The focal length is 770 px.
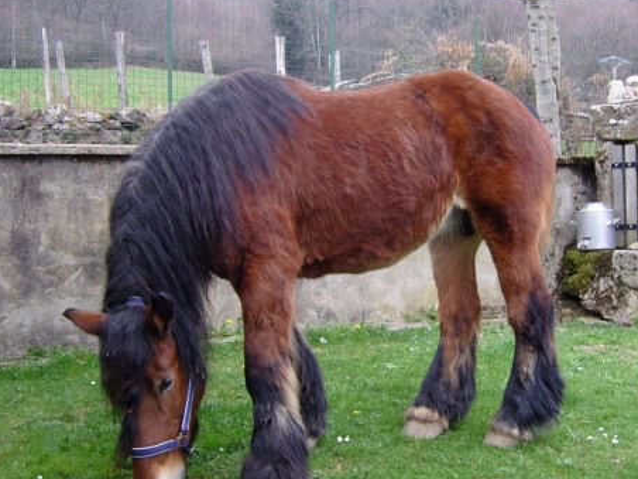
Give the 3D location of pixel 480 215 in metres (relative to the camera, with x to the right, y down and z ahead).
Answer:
(0.97, -0.14, 4.56)

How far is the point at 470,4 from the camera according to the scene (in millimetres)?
14772

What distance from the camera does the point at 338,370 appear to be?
6.08 metres

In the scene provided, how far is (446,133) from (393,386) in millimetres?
2095

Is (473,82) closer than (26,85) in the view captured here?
Yes

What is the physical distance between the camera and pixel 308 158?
4064 millimetres

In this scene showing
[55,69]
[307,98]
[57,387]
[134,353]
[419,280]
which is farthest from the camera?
[55,69]

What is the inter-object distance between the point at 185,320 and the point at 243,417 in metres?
1.57

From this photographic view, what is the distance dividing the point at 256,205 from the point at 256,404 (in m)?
0.97

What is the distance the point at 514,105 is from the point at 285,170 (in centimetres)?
166

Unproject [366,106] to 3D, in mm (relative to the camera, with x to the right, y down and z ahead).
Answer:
(275, -770, 4429)

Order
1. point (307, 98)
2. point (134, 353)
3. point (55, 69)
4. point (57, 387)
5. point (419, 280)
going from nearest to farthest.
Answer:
point (134, 353), point (307, 98), point (57, 387), point (419, 280), point (55, 69)

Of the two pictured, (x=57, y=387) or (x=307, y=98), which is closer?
(x=307, y=98)

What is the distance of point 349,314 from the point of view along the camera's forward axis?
785 centimetres

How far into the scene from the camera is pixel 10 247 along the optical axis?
21.6 feet

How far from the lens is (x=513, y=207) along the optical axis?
4.50 meters

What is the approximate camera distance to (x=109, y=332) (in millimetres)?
3361

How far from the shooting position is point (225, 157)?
3809mm

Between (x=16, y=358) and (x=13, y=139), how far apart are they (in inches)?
147

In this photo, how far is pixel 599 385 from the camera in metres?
5.56

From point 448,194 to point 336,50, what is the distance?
20.6 feet

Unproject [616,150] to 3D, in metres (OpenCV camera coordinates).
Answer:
(3.34, -1.00, 8.48)

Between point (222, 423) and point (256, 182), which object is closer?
point (256, 182)
